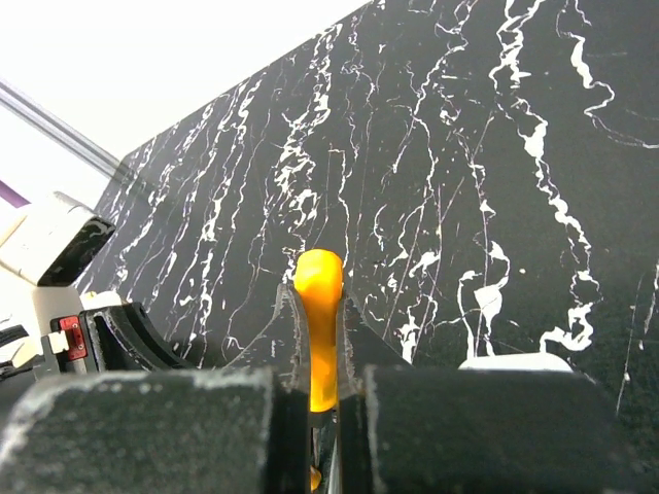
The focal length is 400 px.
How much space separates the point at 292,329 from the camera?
0.327ft

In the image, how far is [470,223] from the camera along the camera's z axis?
24.4 centimetres

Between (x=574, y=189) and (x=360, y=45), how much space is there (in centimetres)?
33.0

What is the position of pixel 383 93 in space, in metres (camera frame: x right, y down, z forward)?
(0.047, -0.149, 0.378)

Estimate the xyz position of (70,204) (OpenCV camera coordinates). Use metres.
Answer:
(-0.124, -0.022, 0.188)

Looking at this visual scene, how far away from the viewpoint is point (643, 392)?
0.512 feet

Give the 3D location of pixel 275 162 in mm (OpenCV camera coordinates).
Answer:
(-62, -95, 429)

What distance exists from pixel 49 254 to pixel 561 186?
0.26 metres

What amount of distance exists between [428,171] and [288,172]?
161 millimetres

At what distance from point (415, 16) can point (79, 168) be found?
0.67m

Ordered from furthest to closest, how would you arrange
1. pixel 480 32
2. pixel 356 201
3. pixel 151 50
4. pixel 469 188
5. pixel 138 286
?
1. pixel 151 50
2. pixel 138 286
3. pixel 480 32
4. pixel 356 201
5. pixel 469 188

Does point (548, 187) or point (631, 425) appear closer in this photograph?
point (631, 425)

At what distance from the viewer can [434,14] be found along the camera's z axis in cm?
40.1

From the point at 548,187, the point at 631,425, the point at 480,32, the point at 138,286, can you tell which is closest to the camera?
the point at 631,425

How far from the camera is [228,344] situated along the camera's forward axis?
31.5 cm

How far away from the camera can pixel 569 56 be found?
270 millimetres

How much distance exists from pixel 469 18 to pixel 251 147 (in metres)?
0.27

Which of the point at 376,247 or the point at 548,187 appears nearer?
the point at 548,187

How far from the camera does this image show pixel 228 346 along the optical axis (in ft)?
1.03

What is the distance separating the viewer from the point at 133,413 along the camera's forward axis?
3.6 centimetres

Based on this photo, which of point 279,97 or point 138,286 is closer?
point 138,286

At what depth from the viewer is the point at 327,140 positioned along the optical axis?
39.0cm

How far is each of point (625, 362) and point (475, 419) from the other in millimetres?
170
